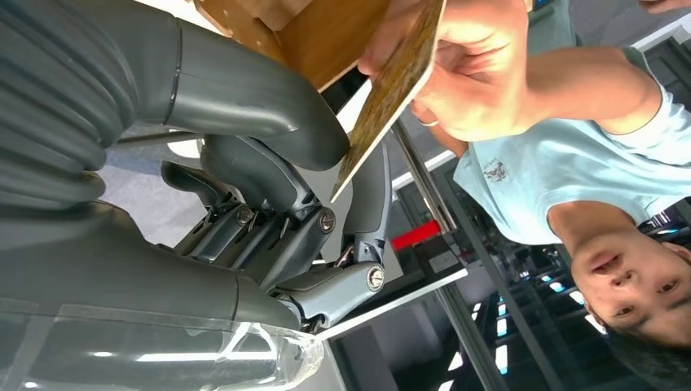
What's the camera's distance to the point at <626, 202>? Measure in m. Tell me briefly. The point at <626, 202> sits 0.629 meters from the camera.
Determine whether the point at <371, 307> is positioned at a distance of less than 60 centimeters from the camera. Nope.
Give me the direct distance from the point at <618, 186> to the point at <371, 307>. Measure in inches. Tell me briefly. Measured in 3D, the distance from the point at <618, 186> to the point at <371, 307> is 22.1 inches.
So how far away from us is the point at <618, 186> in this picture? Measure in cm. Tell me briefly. The distance from the camera to the point at <618, 186> is 63.5 centimeters.
